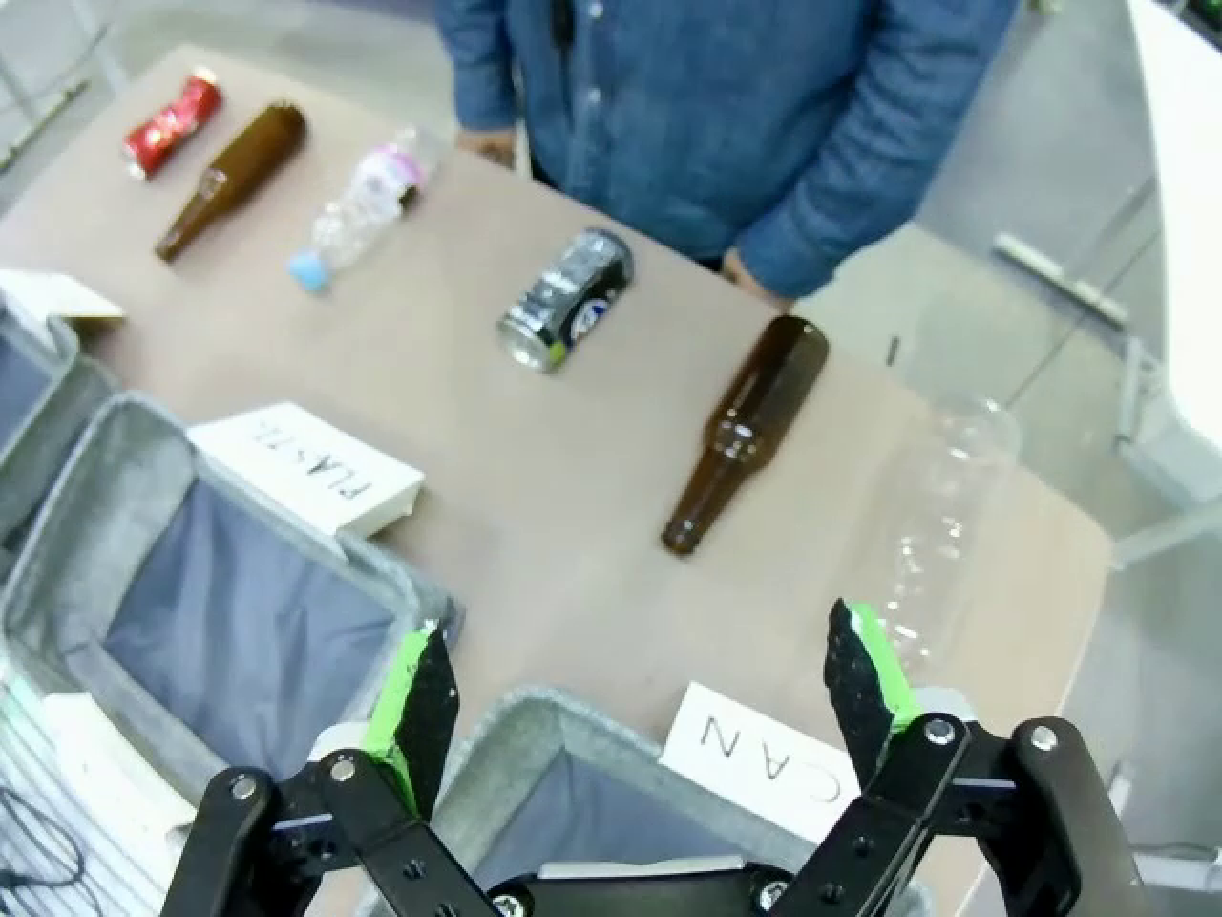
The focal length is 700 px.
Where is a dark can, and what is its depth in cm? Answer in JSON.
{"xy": [568, 298], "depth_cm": 49.6}
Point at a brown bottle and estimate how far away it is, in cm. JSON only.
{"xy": [745, 432], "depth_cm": 46.5}
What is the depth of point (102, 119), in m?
0.634
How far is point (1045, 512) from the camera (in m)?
0.506
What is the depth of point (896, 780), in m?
0.085
